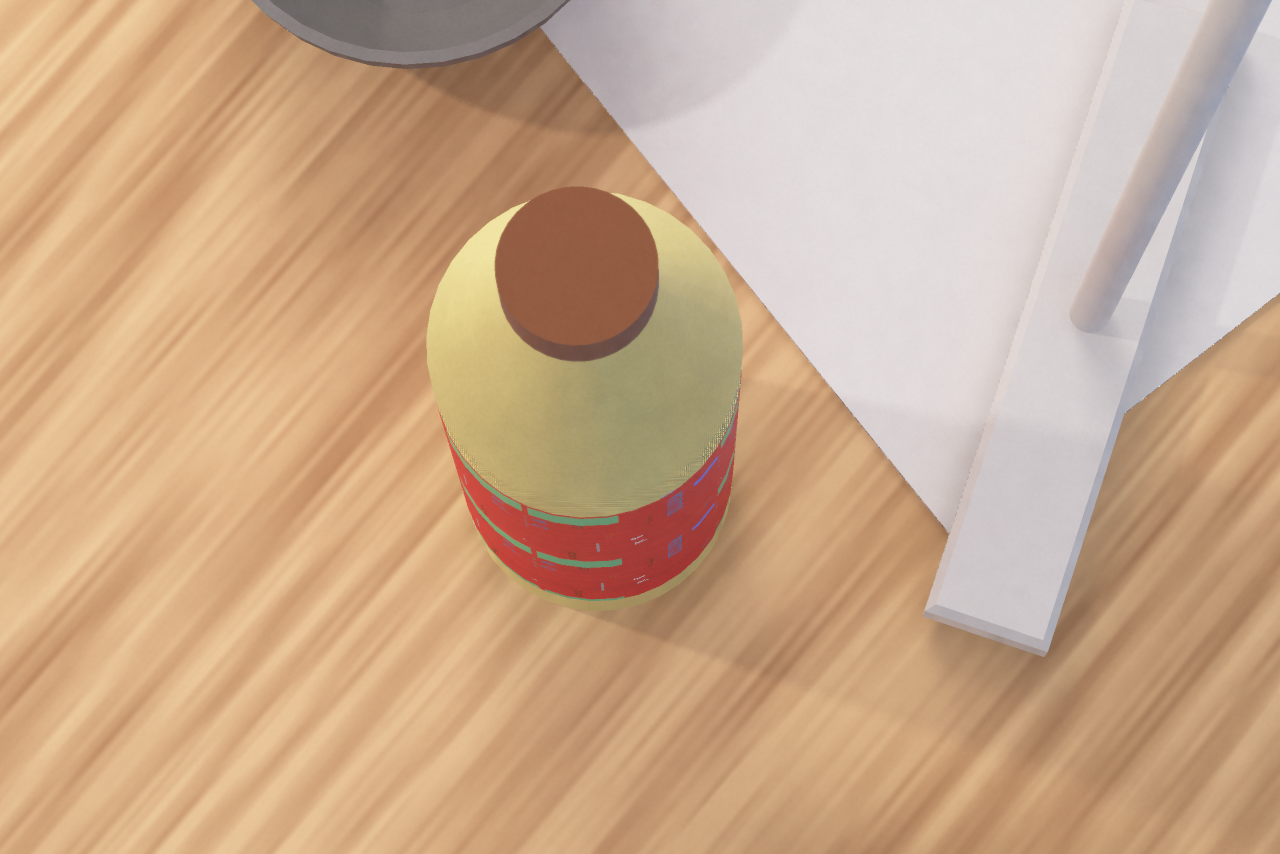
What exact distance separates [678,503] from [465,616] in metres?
0.115

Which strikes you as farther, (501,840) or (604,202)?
(501,840)

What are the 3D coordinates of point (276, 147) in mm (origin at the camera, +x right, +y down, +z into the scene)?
(-88, -68, 856)

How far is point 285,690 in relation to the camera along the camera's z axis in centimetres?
82.8

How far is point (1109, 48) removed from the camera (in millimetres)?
849

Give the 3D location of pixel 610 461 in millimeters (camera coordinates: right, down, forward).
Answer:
(-6, 7, 686)

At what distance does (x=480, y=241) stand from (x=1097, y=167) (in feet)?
0.659

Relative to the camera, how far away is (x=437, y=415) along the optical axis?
0.842m

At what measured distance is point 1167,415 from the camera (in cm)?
84.0

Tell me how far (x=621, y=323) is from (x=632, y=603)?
0.197m

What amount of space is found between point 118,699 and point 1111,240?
0.843ft

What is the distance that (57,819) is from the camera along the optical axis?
822mm

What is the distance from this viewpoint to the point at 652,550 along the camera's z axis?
2.519 feet

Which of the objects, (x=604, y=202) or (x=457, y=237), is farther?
(x=457, y=237)

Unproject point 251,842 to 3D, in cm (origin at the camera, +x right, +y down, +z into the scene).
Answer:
(-9.1, 9.7, 82.1)

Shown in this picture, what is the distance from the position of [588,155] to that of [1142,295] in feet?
0.452

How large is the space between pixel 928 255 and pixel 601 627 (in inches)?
4.70

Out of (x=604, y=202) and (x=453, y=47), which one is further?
(x=453, y=47)

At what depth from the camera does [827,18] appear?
860 millimetres

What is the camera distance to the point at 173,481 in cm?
83.9

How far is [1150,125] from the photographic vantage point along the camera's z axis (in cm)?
84.1
